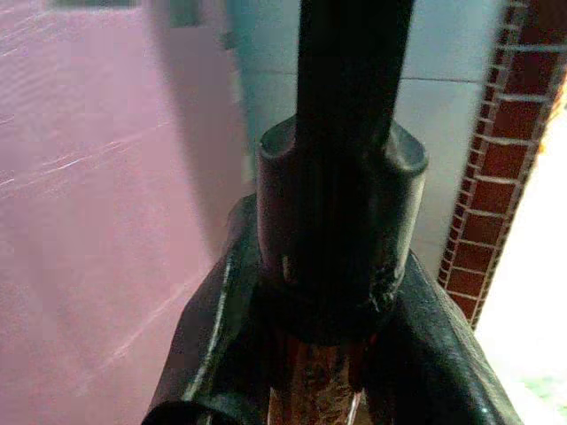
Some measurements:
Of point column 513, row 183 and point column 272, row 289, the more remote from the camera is point column 513, row 183.
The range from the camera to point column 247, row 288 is 6.2 centimeters.
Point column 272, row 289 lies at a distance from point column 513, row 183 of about 46.2 centimeters.
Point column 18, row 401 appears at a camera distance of 23.2 centimeters.
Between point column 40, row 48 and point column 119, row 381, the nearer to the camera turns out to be point column 40, row 48.
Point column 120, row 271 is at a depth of 28.9 centimeters.
